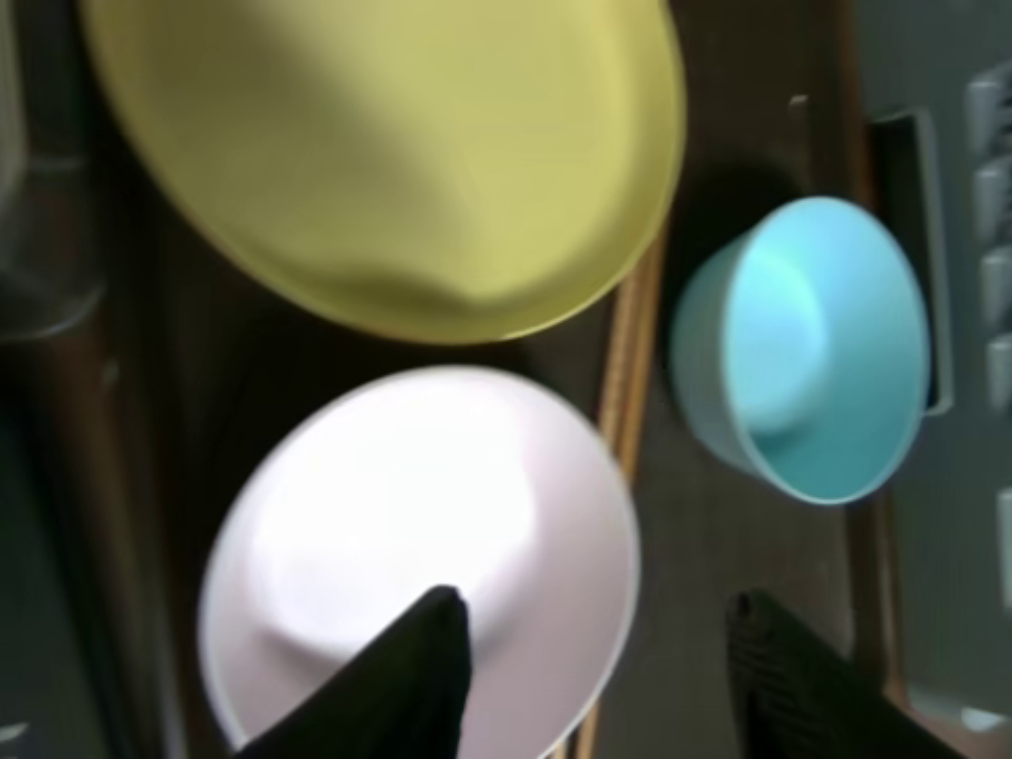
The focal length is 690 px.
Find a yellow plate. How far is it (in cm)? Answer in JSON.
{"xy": [414, 150], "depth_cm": 22.9}
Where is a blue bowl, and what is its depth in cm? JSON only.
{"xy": [798, 329], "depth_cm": 32.1}
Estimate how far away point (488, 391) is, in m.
0.204
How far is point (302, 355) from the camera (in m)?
0.211
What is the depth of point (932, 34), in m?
0.325
